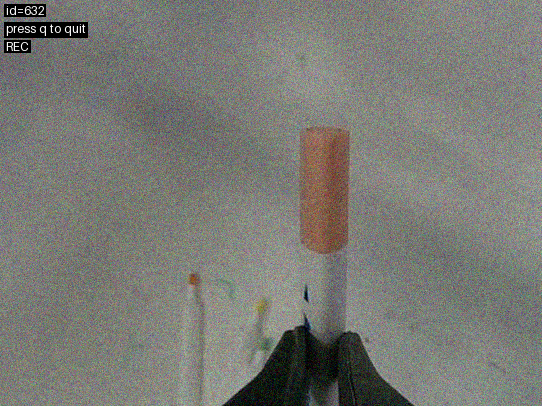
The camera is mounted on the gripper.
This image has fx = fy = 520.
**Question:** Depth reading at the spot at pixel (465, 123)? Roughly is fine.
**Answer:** 0.27 metres

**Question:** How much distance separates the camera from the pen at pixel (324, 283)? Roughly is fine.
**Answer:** 0.13 metres

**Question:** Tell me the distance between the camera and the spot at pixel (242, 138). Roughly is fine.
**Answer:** 0.33 metres

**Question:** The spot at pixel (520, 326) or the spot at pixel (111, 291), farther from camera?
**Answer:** the spot at pixel (111, 291)

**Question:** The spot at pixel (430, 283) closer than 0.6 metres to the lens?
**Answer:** yep

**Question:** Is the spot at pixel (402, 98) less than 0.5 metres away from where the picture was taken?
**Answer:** yep

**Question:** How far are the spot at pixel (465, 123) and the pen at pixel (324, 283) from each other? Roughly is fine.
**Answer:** 0.17 metres

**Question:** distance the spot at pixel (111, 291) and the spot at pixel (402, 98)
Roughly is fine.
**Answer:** 0.24 metres

